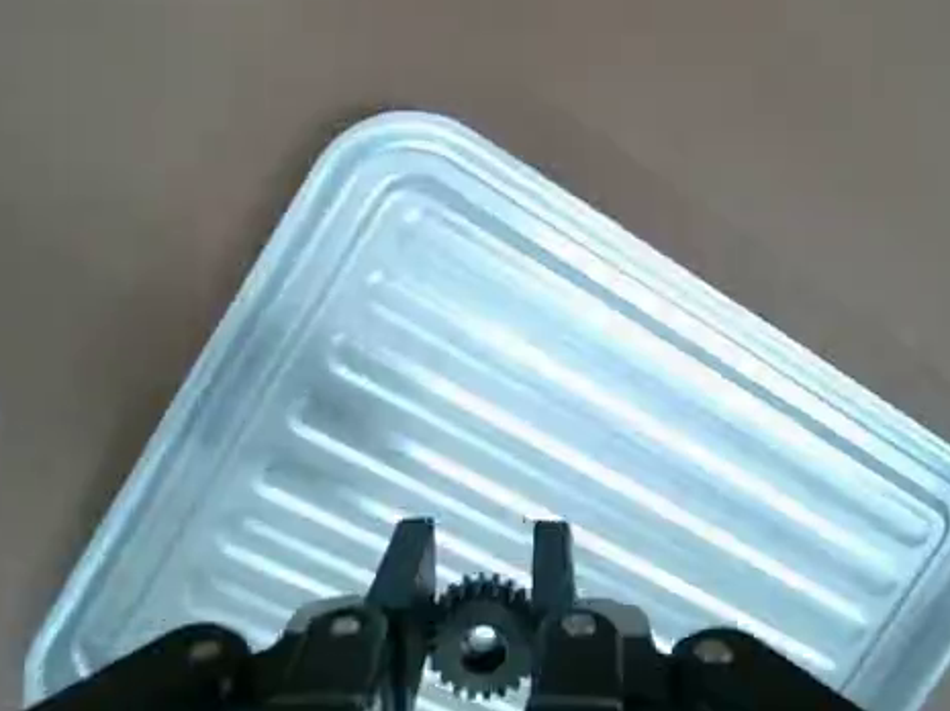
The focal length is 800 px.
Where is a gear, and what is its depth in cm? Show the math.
Position in the image: (481, 650)
Opposite edges: (482, 575), (482, 697)
Apparent span = 697 - 575 = 122 px
Actual span ≈ 2.2 cm
Distance from the camera = focal length × actual span / apparent span = 800 × 2.2 / 122 = 14.4 cm
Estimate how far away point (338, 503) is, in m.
0.222
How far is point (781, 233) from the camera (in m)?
0.239
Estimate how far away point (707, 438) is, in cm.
24.1
